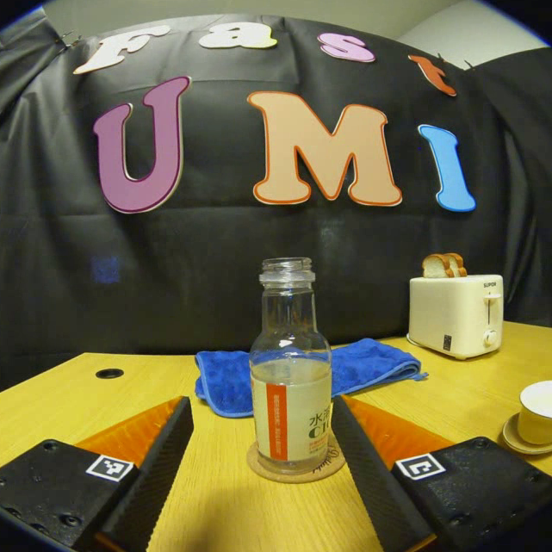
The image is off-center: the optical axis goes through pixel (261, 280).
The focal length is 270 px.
Determine the vector, in m, from the camera's origin to the bottle, with components along x forward, y left, z up. (0.160, -0.017, -0.047)
